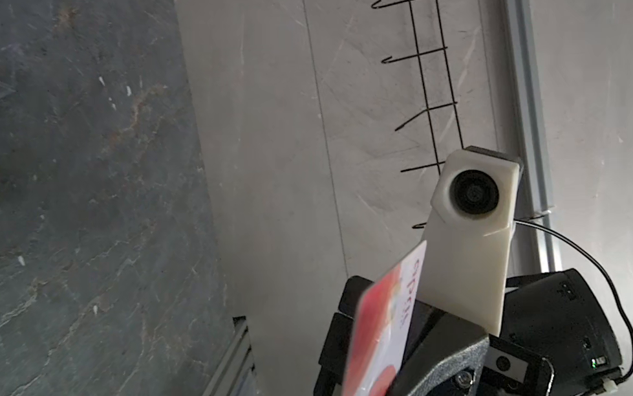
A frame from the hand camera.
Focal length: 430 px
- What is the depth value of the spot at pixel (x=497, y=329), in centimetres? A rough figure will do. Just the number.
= 20
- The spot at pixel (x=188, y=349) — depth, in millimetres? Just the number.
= 486
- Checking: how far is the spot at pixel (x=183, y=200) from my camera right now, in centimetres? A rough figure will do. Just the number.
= 53
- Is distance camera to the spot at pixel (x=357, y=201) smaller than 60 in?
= yes
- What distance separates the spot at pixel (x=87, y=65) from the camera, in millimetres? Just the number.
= 365
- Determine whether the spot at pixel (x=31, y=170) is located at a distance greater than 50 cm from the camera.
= no
